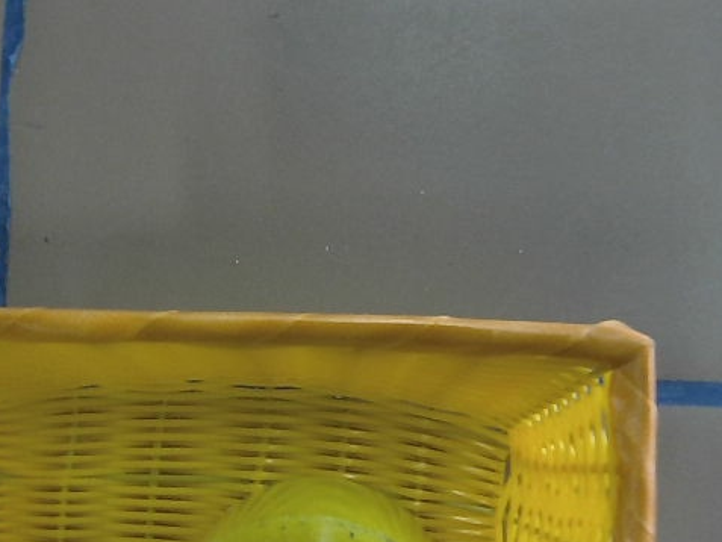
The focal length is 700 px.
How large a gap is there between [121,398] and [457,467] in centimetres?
13.7

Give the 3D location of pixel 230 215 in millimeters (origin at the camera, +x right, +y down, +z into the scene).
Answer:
(-56, -24, 301)

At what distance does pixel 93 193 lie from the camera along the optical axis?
30.6cm

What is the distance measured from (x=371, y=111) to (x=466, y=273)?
8.0 cm

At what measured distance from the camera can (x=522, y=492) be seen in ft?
0.867

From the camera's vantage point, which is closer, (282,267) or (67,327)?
(67,327)

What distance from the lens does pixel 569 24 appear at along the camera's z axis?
11.65 inches

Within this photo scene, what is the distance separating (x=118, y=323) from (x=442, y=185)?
0.464 feet

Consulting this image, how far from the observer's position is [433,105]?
0.977 feet

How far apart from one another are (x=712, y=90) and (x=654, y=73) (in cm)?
2.5

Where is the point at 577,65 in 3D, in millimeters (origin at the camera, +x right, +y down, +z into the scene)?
(91, -87, 294)

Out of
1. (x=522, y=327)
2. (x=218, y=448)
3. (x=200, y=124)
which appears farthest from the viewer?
(x=200, y=124)

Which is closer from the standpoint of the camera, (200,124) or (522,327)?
(522,327)

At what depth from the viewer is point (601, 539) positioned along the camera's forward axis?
224 millimetres

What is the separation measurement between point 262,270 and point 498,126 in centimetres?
11.7

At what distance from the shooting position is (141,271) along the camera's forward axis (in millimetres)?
302

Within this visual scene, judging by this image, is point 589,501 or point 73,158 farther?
point 73,158

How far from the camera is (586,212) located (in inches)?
11.37

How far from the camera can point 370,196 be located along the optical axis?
0.974 ft

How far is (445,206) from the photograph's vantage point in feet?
0.964

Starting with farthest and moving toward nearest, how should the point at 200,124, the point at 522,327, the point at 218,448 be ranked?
the point at 200,124
the point at 218,448
the point at 522,327

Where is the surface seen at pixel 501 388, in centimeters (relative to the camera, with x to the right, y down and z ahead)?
(5.0, 4.2, 24.9)

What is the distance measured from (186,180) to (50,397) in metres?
0.105
